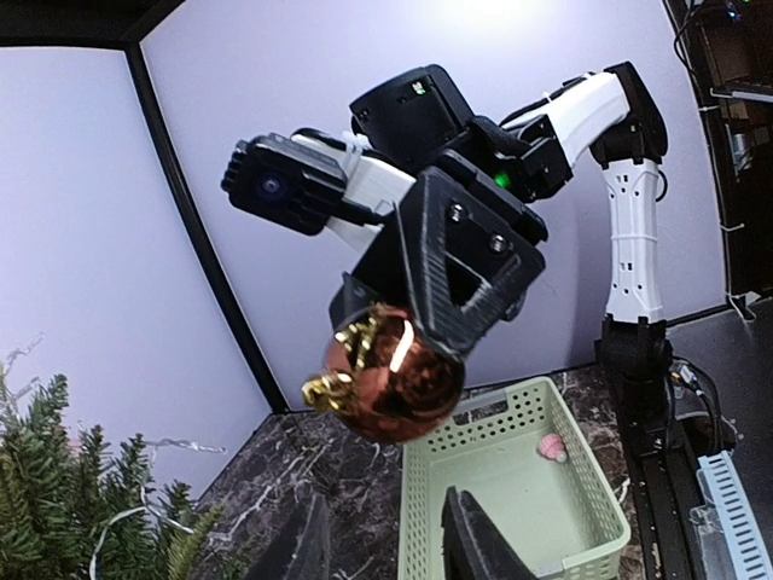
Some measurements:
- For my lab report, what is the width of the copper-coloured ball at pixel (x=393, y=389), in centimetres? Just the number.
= 4.2
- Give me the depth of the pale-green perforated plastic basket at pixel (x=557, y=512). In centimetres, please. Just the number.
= 39.5
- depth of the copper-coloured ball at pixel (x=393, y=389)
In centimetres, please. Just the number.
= 11.5
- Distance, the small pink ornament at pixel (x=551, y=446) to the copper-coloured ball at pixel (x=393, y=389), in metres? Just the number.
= 0.459
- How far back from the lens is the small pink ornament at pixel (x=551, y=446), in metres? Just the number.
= 0.478
